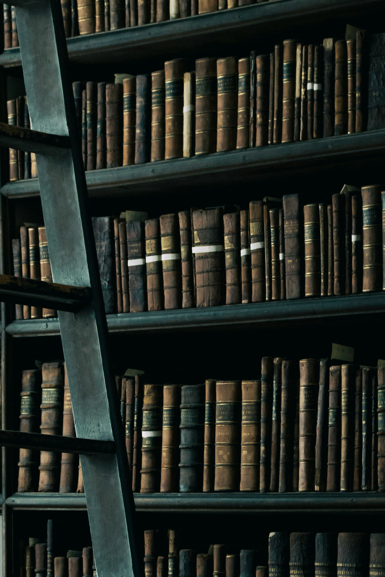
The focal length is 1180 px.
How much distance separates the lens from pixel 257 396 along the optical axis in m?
2.16

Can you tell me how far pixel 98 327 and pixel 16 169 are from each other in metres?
0.92

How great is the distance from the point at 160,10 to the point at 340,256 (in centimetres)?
64

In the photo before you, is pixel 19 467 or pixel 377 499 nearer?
pixel 377 499

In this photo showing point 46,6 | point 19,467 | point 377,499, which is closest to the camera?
point 46,6

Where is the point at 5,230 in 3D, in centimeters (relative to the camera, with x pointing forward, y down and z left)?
(245, -12, 38)

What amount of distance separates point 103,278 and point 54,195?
2.22ft

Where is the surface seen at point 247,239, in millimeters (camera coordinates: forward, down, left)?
(2225, -92, -103)

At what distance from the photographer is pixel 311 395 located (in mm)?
2106

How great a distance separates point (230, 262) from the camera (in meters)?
2.23

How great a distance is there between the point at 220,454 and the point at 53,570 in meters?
0.43

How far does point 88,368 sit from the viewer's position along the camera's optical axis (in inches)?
64.4

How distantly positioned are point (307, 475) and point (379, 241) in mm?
433

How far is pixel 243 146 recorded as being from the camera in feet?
7.38

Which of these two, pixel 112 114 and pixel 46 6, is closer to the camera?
pixel 46 6

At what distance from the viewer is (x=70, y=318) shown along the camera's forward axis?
165 cm

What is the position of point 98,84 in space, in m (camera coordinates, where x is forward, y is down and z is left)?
(2.40, -0.40, 0.19)

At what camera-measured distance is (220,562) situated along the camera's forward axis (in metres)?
2.15

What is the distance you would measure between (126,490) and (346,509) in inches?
23.4

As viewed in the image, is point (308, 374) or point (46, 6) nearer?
point (46, 6)

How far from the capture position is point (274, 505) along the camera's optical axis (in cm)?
210

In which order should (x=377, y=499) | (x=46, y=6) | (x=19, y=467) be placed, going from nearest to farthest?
(x=46, y=6) < (x=377, y=499) < (x=19, y=467)

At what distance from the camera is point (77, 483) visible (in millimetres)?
2300
